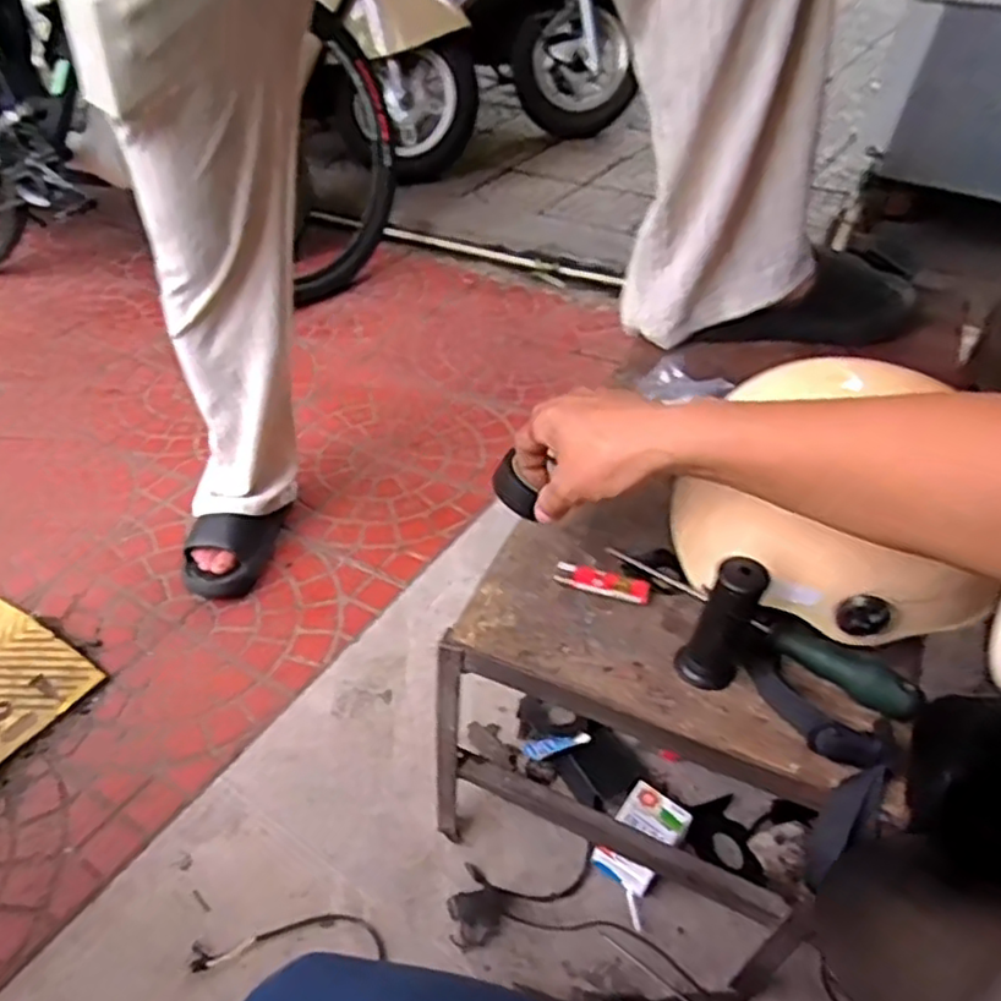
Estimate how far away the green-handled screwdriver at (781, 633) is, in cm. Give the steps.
Edges: (613, 551), (926, 699)
Actual span across the line of sight ≈ 28.3 cm
Span in the image = √((926 - 613)² + (699 - 551)²) = 346 px
Focal length ≈ 770 px
Depth = focal length · actual span / span in the image = 770 · 28.3 / 346 = 63.0 cm
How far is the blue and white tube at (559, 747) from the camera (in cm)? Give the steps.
Edges: (520, 751), (591, 739)
Actual span across the line of sight ≈ 8.9 cm
Span in the image = √((591 - 520)² + (751 - 739)²) = 72 px
Depth = focal length · actual span / span in the image = 770 · 8.9 / 72 = 95.2 cm
